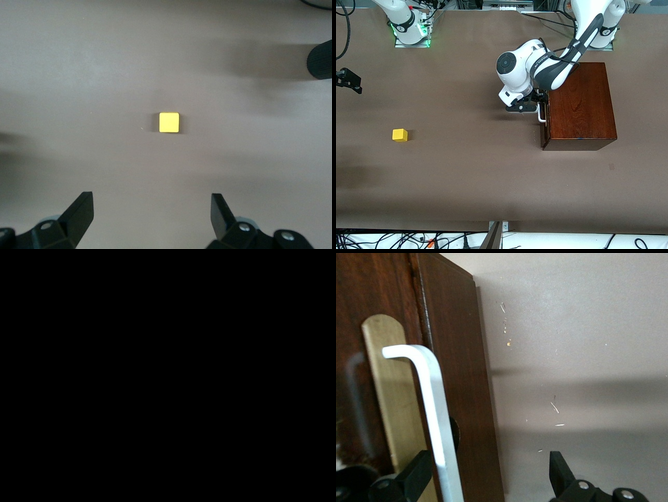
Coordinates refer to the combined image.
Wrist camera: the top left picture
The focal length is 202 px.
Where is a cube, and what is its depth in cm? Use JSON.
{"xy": [168, 122], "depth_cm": 51.7}
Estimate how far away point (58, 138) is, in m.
0.577
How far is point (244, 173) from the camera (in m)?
0.583
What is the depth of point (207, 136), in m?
0.571
